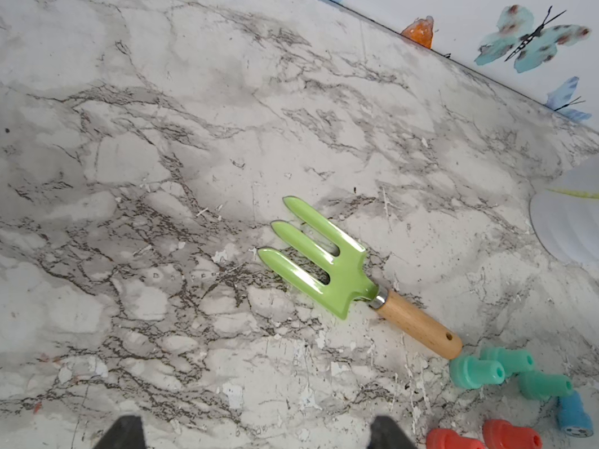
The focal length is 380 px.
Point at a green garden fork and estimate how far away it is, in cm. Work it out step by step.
Pixel: (349, 285)
Opposite edges: (272, 223), (446, 358)
Span in the image = √((446 - 272)² + (358 - 223)²) = 220 px
Actual span ≈ 18.6 cm
Depth = focal length × actual span / span in the image = 380 × 18.6 / 220 = 32.1 cm
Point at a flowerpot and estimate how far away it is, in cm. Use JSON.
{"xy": [590, 231], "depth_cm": 42.6}
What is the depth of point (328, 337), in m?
0.30
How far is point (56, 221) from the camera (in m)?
0.24
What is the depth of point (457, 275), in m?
0.39
